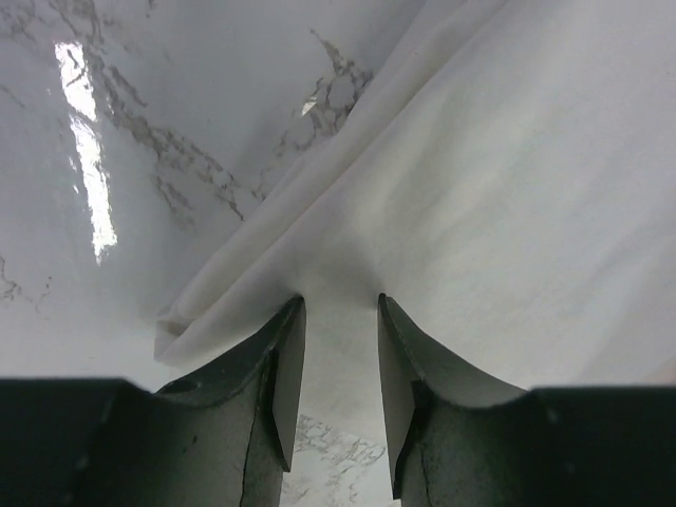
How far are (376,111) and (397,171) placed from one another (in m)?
0.019

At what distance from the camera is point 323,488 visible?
0.244m

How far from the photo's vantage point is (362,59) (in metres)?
0.122

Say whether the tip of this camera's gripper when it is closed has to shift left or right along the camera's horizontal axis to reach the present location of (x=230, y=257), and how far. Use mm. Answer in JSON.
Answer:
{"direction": "left", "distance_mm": 36}

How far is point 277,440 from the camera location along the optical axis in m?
0.090

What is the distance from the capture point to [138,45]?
102mm

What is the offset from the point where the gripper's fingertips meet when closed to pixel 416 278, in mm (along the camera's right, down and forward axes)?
(30, -10, 11)

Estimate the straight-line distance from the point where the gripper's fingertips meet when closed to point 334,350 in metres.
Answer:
0.029

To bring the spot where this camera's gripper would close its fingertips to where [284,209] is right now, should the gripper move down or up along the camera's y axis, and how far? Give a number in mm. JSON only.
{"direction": "up", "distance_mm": 33}

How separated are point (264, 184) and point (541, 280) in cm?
12.6

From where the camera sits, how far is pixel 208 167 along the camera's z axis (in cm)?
12.4

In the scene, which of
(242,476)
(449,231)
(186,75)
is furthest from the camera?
(449,231)

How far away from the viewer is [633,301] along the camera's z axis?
0.208m

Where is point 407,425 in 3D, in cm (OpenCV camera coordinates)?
(1.2, 3.3, 8.1)

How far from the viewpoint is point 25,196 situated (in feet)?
0.364

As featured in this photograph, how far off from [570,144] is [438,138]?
55 millimetres

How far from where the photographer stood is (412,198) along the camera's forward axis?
0.139 metres

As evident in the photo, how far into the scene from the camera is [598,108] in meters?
0.143

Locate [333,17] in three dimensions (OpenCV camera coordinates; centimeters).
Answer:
(-0.3, -6.6, 11.4)

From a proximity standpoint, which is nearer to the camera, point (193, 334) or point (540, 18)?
point (540, 18)

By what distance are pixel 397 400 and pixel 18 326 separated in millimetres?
121

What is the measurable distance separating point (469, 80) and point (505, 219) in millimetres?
56

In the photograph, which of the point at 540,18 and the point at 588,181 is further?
the point at 588,181

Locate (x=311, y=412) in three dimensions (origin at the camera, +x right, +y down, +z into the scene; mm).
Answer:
(-16, 75, 197)

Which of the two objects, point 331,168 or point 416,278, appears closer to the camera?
point 331,168

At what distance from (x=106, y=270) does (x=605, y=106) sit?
177 millimetres

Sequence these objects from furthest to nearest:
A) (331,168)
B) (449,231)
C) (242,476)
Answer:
(449,231), (331,168), (242,476)
